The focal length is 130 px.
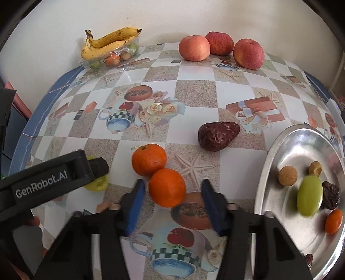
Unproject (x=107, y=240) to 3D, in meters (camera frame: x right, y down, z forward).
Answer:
(-0.032, 0.046, 0.048)

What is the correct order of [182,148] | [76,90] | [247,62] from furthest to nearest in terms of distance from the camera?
[76,90]
[247,62]
[182,148]

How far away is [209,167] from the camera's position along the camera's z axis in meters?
0.143

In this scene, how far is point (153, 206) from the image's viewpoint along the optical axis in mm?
129

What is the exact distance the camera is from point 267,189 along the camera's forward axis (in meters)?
0.112

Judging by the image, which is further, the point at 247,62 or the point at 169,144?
the point at 247,62

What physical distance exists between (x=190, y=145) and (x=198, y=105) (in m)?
0.067

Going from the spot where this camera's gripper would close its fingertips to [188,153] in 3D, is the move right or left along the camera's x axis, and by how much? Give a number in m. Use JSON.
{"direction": "right", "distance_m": 0.019}

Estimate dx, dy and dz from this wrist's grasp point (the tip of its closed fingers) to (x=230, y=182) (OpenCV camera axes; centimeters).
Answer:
(6.3, 0.1, 0.2)

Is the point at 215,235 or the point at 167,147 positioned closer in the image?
the point at 215,235

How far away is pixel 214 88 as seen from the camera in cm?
19.3

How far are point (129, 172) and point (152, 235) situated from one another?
79 millimetres

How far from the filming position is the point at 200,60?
24.4cm

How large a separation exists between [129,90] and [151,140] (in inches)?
4.89

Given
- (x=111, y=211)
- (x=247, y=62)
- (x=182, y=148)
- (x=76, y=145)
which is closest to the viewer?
(x=111, y=211)

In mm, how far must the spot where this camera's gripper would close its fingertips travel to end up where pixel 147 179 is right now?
32

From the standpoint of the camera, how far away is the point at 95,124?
0.647 feet

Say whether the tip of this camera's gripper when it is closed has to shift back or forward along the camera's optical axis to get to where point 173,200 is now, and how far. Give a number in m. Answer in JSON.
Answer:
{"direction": "back", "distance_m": 0.021}

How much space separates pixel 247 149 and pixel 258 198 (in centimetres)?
7.2

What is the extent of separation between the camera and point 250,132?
0.154m

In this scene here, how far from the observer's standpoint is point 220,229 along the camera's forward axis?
0.064 m

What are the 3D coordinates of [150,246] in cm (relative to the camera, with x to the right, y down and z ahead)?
(-2.3, 10.2, 10.7)

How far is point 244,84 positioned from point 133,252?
295 mm

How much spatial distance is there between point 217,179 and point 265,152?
76 millimetres

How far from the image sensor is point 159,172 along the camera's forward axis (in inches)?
4.54

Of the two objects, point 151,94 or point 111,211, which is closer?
point 111,211

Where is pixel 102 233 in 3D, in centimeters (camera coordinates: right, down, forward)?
(-3.6, 4.5, 5.2)
